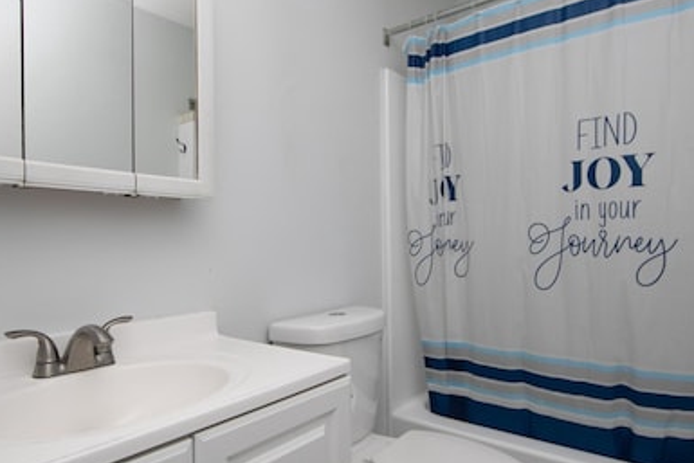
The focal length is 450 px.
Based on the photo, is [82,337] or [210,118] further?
[210,118]

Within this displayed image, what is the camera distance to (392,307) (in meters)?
1.85

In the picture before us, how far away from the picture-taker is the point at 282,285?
1390mm

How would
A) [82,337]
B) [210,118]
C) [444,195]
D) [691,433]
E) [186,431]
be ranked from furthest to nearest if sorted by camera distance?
[444,195]
[691,433]
[210,118]
[82,337]
[186,431]

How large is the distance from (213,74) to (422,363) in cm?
144

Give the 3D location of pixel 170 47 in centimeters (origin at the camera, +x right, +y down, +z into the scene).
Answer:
(-43, -44, 109)

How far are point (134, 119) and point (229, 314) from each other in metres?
0.56

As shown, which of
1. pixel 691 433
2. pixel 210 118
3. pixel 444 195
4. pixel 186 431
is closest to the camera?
pixel 186 431

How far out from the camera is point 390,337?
1.79 m

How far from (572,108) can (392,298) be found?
3.06 feet

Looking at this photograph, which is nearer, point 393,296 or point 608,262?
point 608,262

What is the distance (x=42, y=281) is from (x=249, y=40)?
33.9 inches

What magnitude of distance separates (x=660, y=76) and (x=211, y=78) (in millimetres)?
1299

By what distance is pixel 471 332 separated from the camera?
1.73m

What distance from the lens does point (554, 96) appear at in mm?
1565

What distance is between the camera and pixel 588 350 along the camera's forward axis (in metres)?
1.50

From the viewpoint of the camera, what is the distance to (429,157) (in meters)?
1.84

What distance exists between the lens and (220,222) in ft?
3.99

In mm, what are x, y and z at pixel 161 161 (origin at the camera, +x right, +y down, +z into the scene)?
(-444, -165, 1053)

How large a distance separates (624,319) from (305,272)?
1011 mm

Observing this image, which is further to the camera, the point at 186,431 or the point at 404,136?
the point at 404,136

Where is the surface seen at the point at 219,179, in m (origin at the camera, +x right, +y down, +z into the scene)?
(-0.36, -0.14, 1.22)

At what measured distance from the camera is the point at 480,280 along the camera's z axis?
5.58 feet
